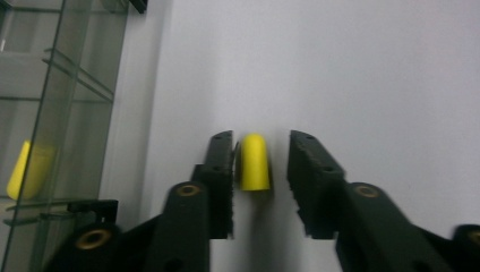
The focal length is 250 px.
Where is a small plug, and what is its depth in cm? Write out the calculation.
Pixel: (254, 163)
Edges: (255, 133), (255, 189)
Size in the image = 189 - 133 = 56 px
Real size ≈ 2.5 cm
Depth = focal length * real size / size in the image = 250 * 2.5 / 56 = 11.2 cm
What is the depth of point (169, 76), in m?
0.123
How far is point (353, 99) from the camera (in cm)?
12.0
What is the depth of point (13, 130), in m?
0.116
